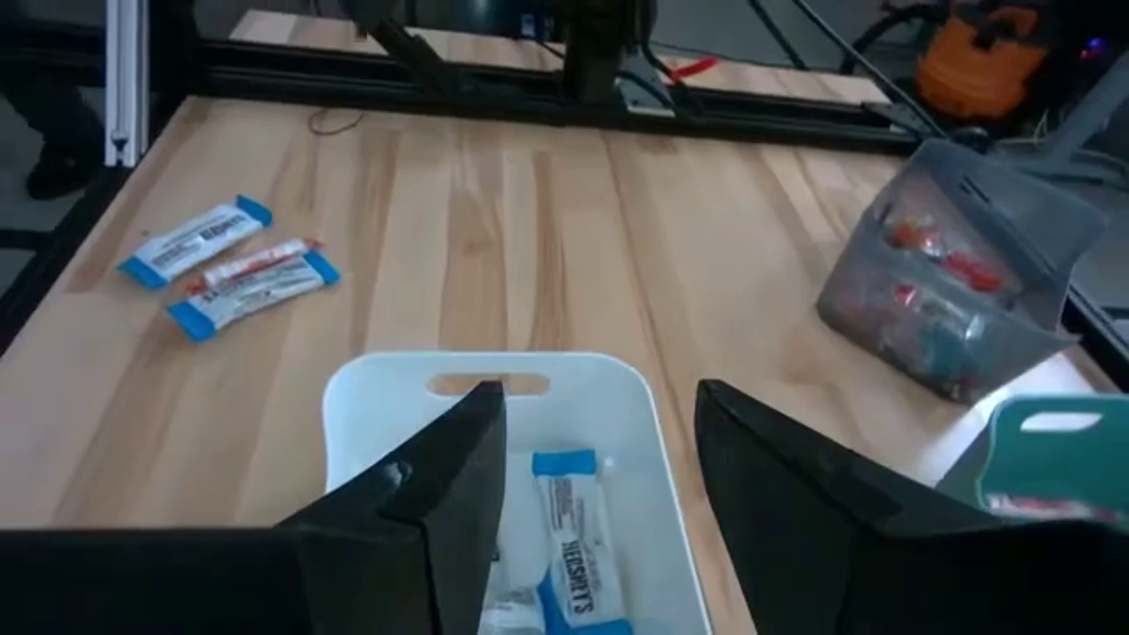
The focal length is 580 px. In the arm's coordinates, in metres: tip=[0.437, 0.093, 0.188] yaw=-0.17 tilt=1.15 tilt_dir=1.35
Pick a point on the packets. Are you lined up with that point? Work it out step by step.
Packets: at (568, 528)
Going straight down, the gripper lands: below the picture
Offset right in the picture ≈ 0.012 m
Offset up in the picture ≈ 0.054 m
Picture right, in the arm's axes = (cos(yaw), sin(yaw)) = (cos(-0.17), sin(-0.17)) = (0.986, -0.169)
Picture up, in the arm's axes = (-sin(yaw), cos(yaw)) = (0.169, 0.986)
Move = offset right × picture right + offset up × picture up = 0.012 × (0.986, -0.169) + 0.054 × (0.169, 0.986) = (0.021, 0.051) m
Goal = tip + move = (0.437, 0.093) + (0.021, 0.051) = (0.458, 0.144) m
Length of the move = √(0.021² + 0.051²) = 0.055 m
Lined up (within 0.02 m)? 0.055 ≥ 0.02, so no
